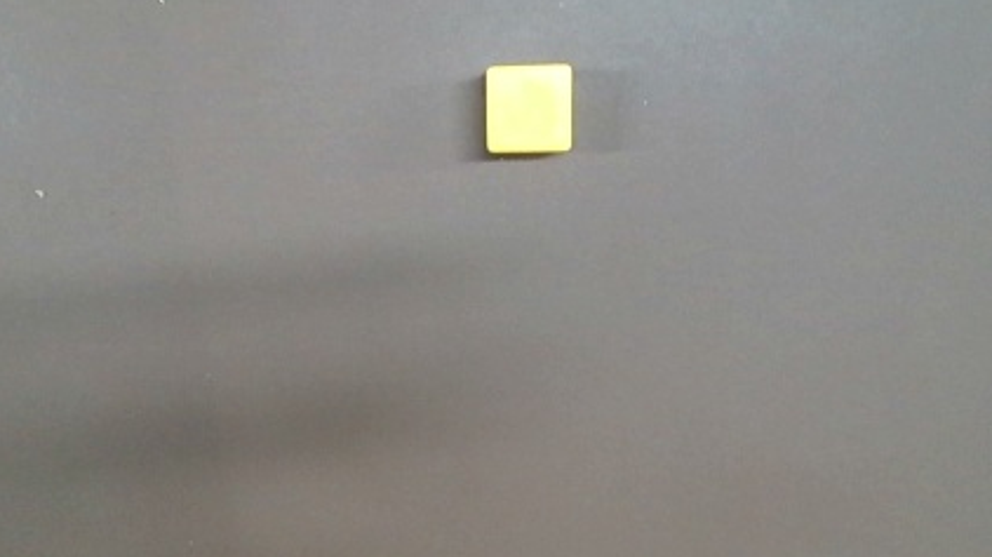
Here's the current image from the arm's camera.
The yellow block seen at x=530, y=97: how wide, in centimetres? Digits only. 5.2
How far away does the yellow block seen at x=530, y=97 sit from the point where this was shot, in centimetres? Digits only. 56.1
